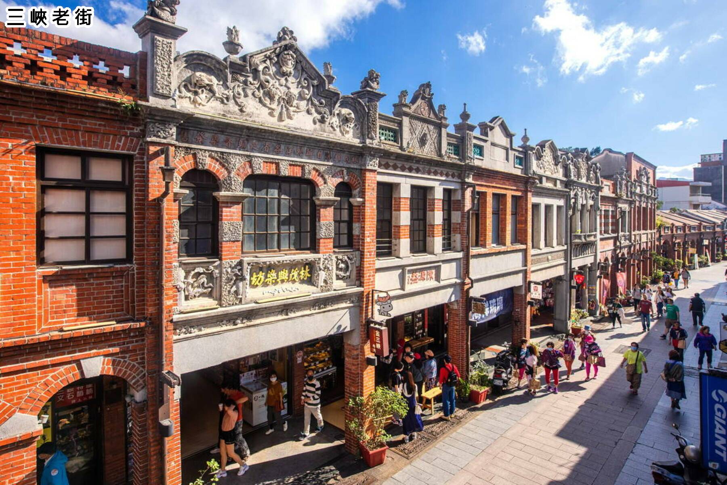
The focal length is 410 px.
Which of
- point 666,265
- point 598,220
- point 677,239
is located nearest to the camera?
point 598,220

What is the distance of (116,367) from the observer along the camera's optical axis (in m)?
7.04

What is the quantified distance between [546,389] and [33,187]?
1571cm

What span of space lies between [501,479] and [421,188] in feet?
27.1

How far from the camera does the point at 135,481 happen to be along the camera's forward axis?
7.41 m

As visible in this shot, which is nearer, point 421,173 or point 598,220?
point 421,173

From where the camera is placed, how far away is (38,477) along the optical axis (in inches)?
297

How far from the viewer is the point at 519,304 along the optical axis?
59.7 ft

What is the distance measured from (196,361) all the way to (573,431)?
10475 millimetres

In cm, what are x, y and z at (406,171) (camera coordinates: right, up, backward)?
(129, 212, -1228)

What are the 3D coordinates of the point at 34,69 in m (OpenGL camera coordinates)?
(-5.04, 2.66, -6.33)

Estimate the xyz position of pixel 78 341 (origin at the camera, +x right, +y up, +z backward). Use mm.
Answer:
(-4592, -1594, -6652)

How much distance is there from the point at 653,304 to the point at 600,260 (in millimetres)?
6909

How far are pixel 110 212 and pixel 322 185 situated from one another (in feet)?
14.9

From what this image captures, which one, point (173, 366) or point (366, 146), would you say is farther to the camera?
point (366, 146)

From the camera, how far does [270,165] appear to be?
356 inches

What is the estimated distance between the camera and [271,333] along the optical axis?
359 inches

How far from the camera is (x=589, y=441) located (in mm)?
11258

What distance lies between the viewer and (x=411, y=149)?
40.6ft

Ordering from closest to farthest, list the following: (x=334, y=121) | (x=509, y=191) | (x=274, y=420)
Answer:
(x=334, y=121) → (x=274, y=420) → (x=509, y=191)

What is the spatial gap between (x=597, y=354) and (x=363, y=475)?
10.8m

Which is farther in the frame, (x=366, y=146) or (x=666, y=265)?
(x=666, y=265)

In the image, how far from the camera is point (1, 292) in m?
6.02
